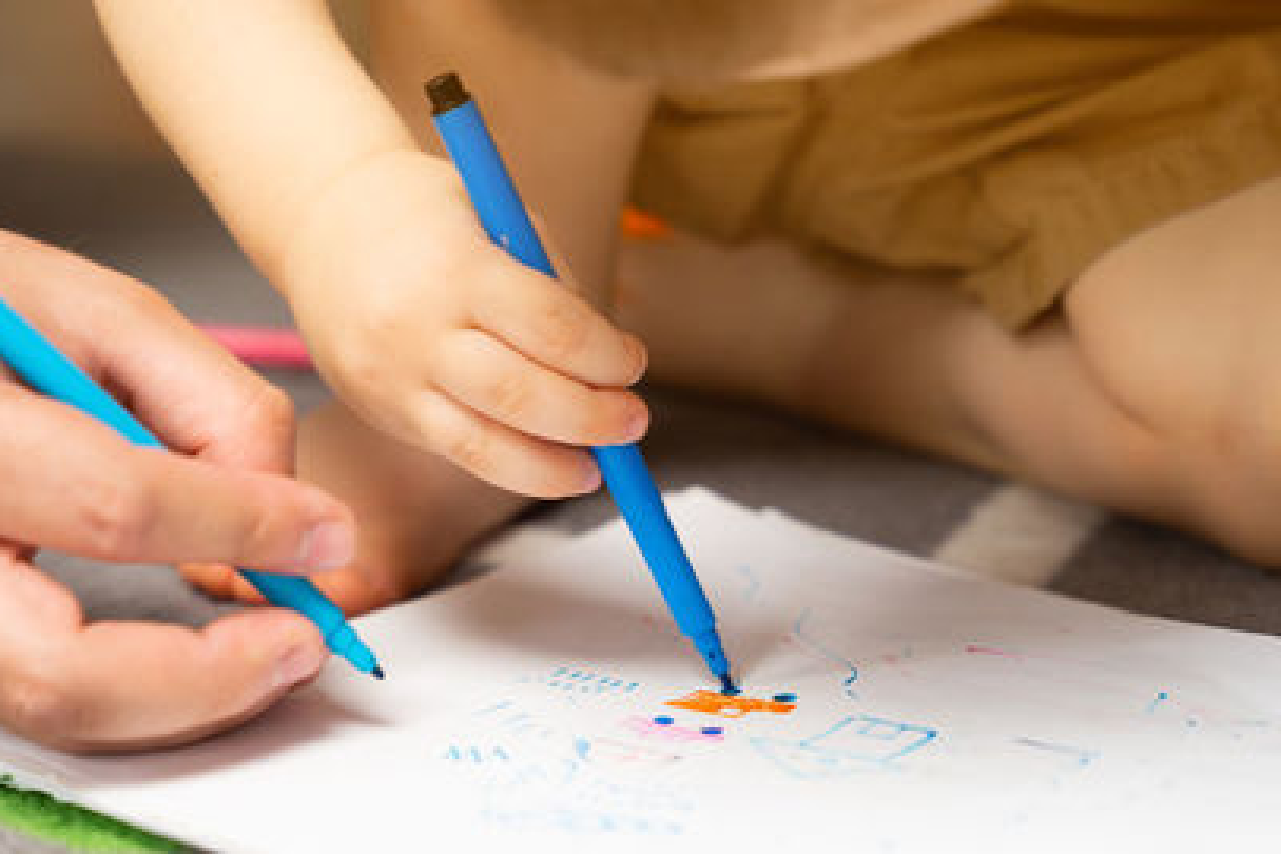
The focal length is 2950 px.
- point-to-point distance the marker with dark cap seen at 615,460–the surface at 191,42 (mm): 143
- point-to-point distance the surface at 390,377–the surface at 874,365 (mm): 277
- the marker with dark cap seen at 615,460 depth (mm): 606
- range to the surface at 390,377 (mm): 609
- depth reading for the surface at 874,365 (mm): 850
- viewer distance to the surface at 191,42 (mm): 664
- camera range to the surface at 219,409 (mm): 602
